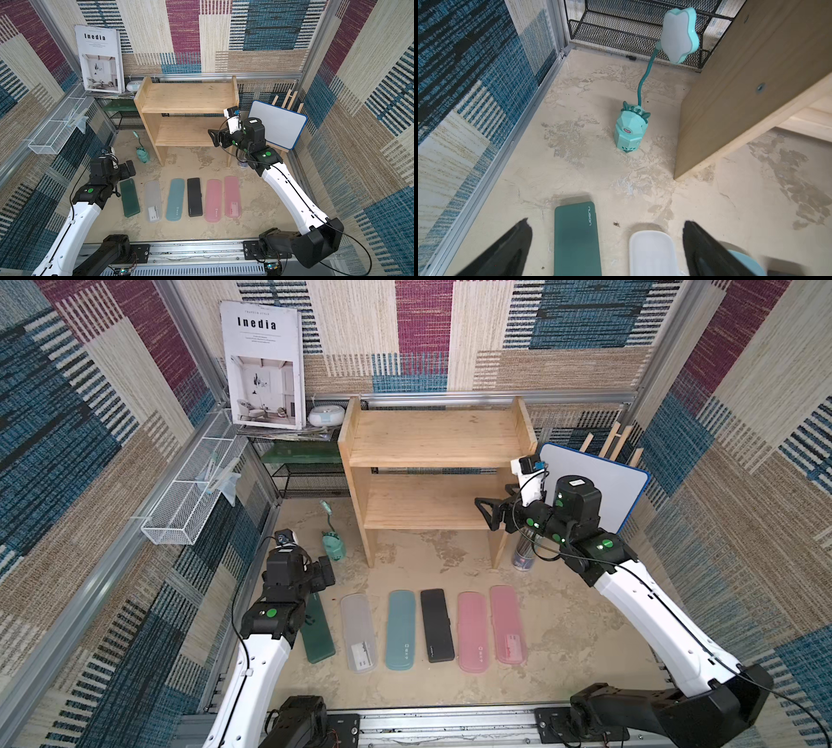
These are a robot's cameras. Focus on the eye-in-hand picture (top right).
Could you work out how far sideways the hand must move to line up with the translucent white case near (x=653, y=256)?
3.0in to the right
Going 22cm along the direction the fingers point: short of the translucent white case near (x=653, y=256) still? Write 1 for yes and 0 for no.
0
